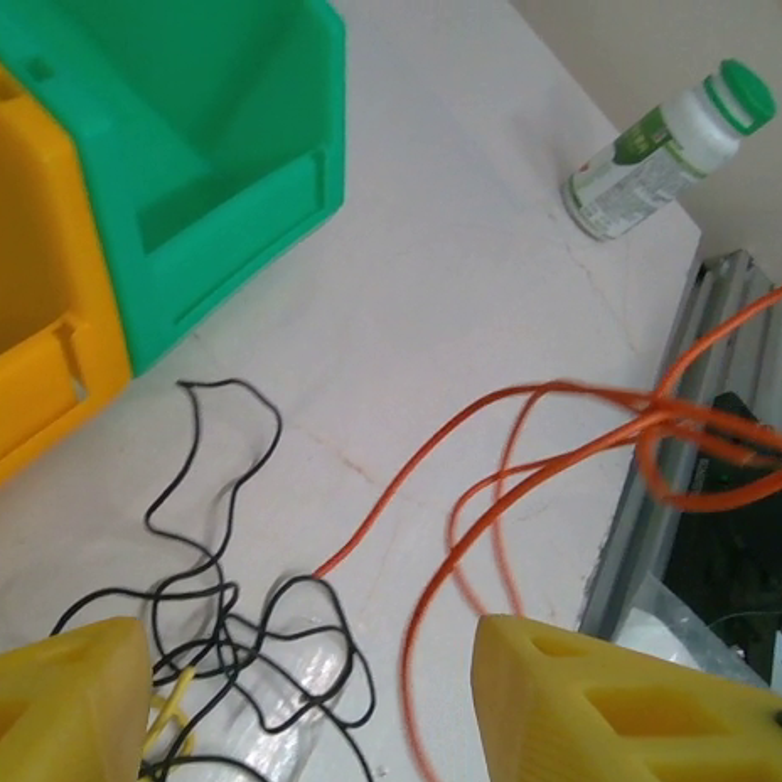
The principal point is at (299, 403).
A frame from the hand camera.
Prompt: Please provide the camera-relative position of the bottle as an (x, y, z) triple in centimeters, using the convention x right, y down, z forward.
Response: 21.2, -14.5, 35.6

